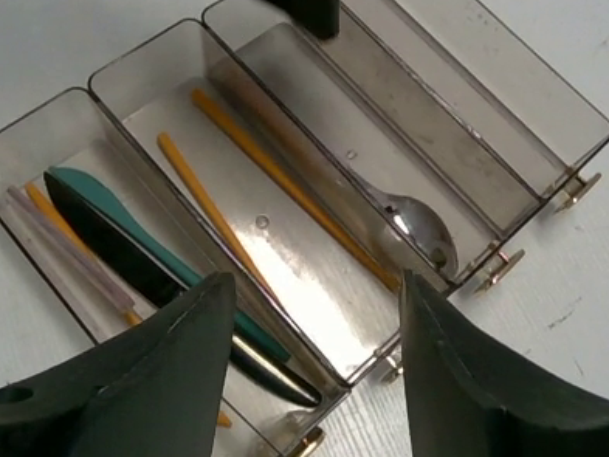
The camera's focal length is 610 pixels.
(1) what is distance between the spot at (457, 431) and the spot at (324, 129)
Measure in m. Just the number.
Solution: 0.354
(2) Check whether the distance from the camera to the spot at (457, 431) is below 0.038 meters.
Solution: no
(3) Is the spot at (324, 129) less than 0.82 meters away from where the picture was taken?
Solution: yes
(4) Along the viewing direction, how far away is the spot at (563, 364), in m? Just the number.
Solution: 0.377
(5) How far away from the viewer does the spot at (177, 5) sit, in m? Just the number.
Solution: 0.443
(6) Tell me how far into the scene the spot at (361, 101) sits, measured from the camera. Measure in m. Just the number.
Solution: 0.428
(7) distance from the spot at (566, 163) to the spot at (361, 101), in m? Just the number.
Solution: 0.154
